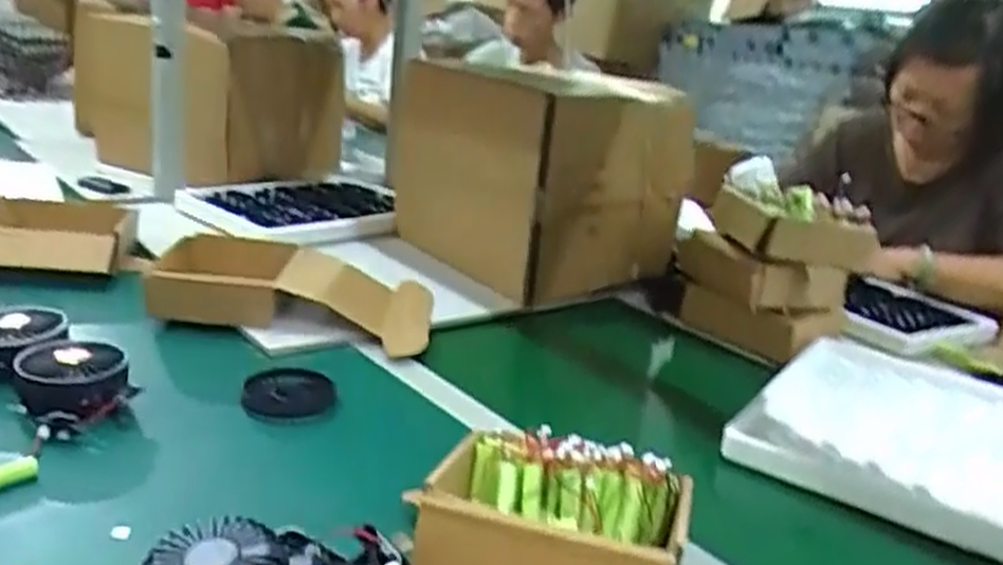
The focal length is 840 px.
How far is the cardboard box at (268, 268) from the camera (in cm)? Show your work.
Edges: (149, 268), (432, 315)
Physical span ~ 34.0 cm
Span in the image = sqrt((432 - 149)**2 + (315 - 268)**2) = 287 px
Depth = focal length * physical span / span in the image = 840 * 34.0 / 287 = 99.5 cm
